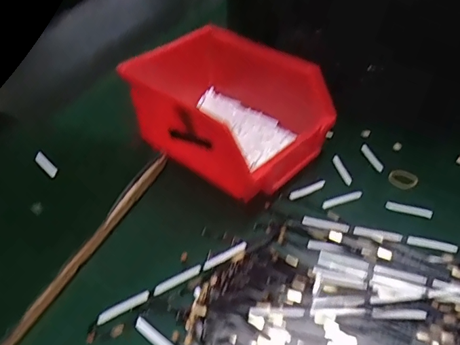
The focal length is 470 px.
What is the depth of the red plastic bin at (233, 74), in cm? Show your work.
Edges: (123, 62), (315, 157)
Actual size ~ 17.3 cm
Apparent size = sqrt((315 - 123)**2 + (157 - 62)**2) = 214 px
Distance = focal length * actual size / apparent size = 470 * 17.3 / 214 = 38.0 cm
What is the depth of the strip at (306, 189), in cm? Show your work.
Edges: (288, 198), (324, 183)
Actual size ~ 3.0 cm
Apparent size = sqrt((324 - 288)**2 + (198 - 183)**2) = 39 px
Distance = focal length * actual size / apparent size = 470 * 3.0 / 39 = 36.2 cm
